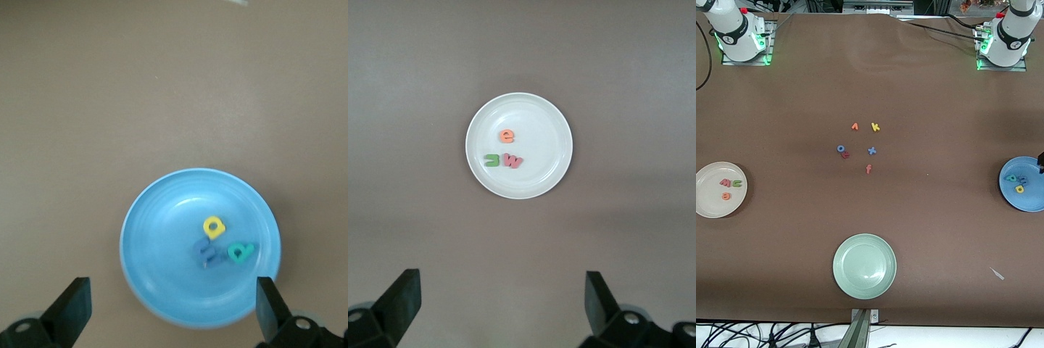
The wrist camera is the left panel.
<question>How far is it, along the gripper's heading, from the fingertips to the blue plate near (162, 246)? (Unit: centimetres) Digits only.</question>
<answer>20.1</answer>
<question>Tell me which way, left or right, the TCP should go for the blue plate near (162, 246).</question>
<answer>left</answer>
